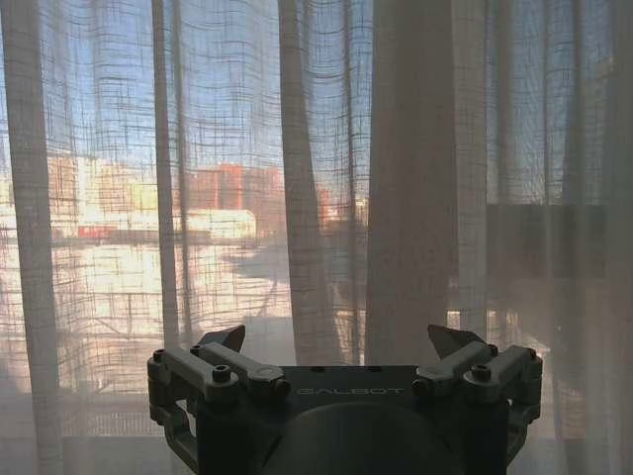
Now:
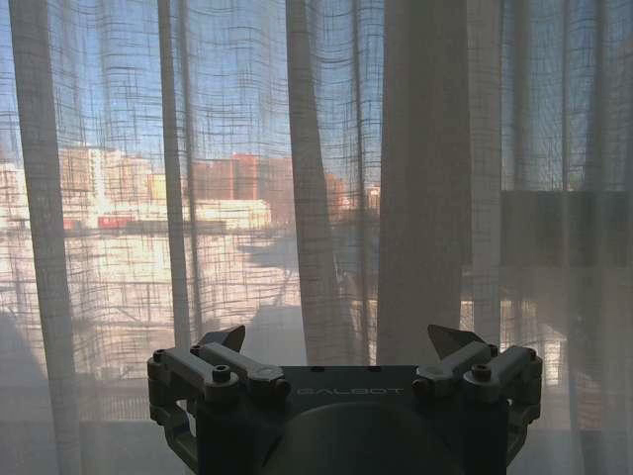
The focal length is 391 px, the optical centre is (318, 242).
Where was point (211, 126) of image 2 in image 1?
[203, 137]
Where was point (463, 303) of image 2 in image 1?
[450, 313]
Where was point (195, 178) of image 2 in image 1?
[186, 189]
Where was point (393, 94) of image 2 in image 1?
[382, 109]
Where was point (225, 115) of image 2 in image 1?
[217, 127]
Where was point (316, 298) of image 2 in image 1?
[307, 308]
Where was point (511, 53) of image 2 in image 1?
[495, 73]
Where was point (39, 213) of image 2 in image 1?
[26, 222]
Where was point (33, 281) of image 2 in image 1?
[17, 292]
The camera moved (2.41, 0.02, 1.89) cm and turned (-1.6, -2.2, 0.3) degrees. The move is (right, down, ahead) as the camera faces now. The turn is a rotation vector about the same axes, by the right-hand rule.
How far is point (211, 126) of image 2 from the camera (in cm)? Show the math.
In image 1: (203, 137)
Lens distortion: small
With the camera's turn undone = (203, 137) rotated by (1.6, 2.2, -0.3) degrees = (218, 127)
Parallax in x = 218 - 211 = 7 px, too small to triangulate
Depth ~ 162.9 cm
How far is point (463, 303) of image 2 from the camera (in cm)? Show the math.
In image 1: (450, 313)
Lens distortion: small
With the camera's turn undone = (450, 313) rotated by (1.6, 2.2, -0.3) degrees = (467, 302)
Parallax in x = 467 - 463 = 4 px, too small to triangulate
Depth ~ 163.9 cm
